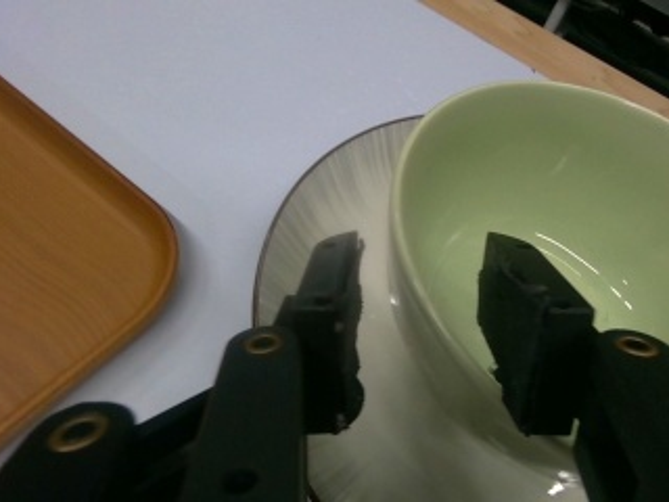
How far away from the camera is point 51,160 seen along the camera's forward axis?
0.189 m

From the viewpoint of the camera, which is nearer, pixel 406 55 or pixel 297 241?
pixel 297 241

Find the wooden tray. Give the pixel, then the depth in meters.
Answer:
(28,241), 0.169 meters

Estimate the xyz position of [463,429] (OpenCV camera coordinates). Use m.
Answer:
(0.042, 0.058, 0.144)

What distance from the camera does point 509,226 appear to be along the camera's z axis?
0.179m

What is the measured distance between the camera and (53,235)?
0.562 ft

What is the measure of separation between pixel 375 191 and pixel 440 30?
0.559 feet

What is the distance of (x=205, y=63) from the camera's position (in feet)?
0.781

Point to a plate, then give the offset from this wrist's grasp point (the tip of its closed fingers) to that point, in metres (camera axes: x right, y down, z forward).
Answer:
[320, 210], offset (-0.024, -0.021, 0.054)

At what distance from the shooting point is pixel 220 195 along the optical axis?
0.635 feet

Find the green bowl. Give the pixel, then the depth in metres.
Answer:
(642, 210), 0.161 metres

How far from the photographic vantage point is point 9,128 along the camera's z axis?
0.641 ft

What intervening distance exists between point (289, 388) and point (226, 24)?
253 millimetres

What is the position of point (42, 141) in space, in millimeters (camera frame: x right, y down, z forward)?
(-116, -44, 191)

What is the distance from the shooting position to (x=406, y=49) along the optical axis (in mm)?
273

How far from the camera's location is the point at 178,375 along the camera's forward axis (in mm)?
152

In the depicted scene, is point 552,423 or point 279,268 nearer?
point 552,423

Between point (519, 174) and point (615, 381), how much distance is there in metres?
0.123

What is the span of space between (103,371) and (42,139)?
4.03 inches

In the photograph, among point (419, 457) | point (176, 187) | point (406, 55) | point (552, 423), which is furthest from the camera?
point (406, 55)
